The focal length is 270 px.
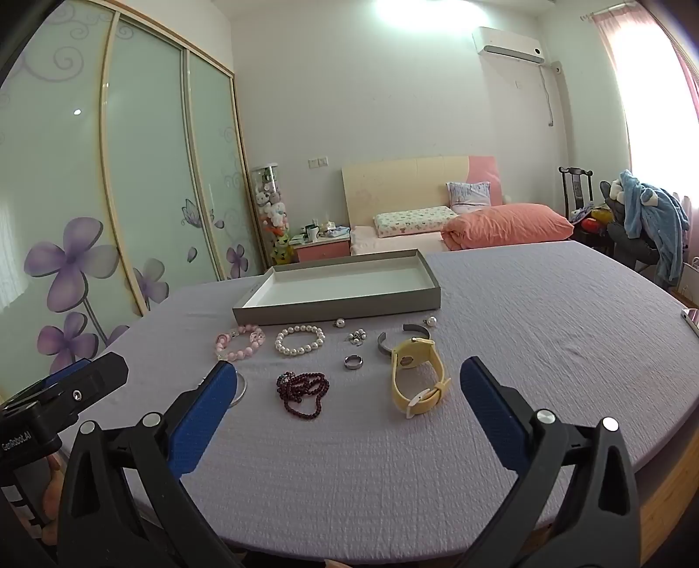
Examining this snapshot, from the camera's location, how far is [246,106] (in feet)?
6.664

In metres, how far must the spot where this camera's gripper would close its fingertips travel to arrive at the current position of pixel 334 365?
0.183

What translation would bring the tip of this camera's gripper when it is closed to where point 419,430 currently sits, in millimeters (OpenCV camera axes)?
(59, 88, 69)

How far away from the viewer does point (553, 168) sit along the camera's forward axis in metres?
2.121

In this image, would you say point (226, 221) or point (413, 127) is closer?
point (226, 221)

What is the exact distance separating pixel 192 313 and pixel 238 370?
0.914ft

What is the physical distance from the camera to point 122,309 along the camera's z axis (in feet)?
2.711

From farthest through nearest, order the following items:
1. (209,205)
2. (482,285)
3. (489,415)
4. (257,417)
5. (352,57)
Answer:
(352,57) → (209,205) → (482,285) → (257,417) → (489,415)

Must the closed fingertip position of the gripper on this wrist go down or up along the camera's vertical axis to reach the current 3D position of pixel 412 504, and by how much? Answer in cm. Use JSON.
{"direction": "down", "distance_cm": 11.7}

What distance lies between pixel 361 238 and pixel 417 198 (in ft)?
2.299

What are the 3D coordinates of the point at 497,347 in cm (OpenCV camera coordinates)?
(17.4, 7.4, 27.5)

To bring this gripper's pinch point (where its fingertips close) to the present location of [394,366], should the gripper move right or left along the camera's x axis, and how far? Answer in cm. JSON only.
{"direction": "right", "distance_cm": 4.3}

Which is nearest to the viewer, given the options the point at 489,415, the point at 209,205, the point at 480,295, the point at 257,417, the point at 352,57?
the point at 489,415

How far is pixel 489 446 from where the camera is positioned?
0.165 m

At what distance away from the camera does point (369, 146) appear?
7.157 ft

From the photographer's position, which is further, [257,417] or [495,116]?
[495,116]

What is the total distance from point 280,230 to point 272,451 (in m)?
2.262

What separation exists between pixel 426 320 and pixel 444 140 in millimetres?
2381

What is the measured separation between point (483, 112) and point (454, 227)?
1.629 metres

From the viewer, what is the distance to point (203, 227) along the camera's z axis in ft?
5.178

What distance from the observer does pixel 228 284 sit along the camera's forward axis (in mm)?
641

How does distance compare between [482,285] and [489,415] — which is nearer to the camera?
[489,415]

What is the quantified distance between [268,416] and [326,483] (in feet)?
0.325

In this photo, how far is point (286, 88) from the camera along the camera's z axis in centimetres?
197.7

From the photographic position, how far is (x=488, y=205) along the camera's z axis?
213.6cm

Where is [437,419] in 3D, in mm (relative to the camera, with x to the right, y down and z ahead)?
(78, 119, 206)

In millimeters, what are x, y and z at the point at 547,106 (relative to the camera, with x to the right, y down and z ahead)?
(2188, -1955, 1859)
